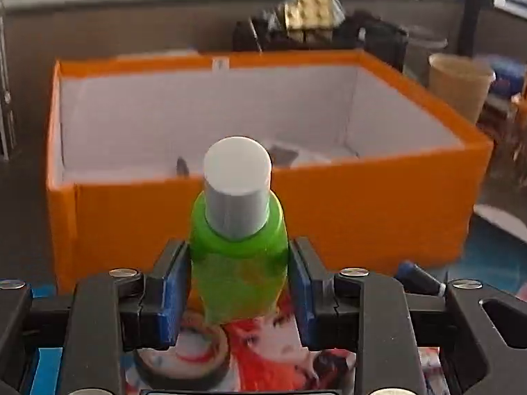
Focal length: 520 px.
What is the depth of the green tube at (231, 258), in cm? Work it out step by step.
Actual span ≈ 2.5 cm
Endpoints: (192, 259), (287, 257)
Apparent span = √((287 − 192)² + (259 − 257)²) = 95 px
Distance from the camera = focal length × actual span / apparent span = 520 × 2.5 / 95 = 13.7 cm
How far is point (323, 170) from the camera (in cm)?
28.2
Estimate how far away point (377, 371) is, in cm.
6.7
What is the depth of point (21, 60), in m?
0.489
